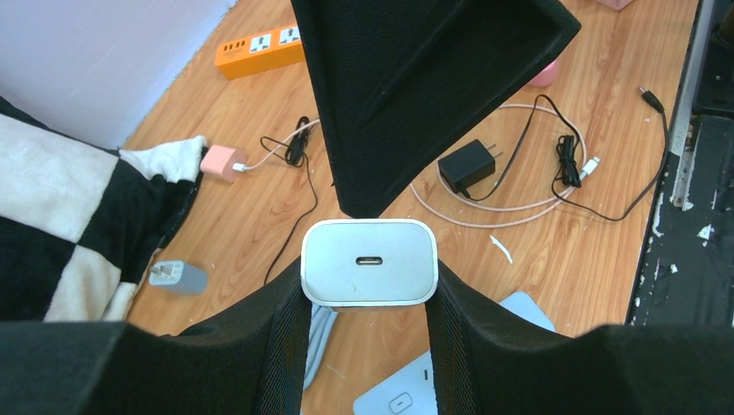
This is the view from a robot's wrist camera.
[request] Give the distance from the end effector fingertips to the white charger @ <368, 263>. Give it in centimetres.
[reply] About 3.5 cm.
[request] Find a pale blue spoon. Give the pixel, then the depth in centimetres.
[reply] I don't see any pale blue spoon in this image.
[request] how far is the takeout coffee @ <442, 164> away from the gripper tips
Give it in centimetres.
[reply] I can't see the takeout coffee here.
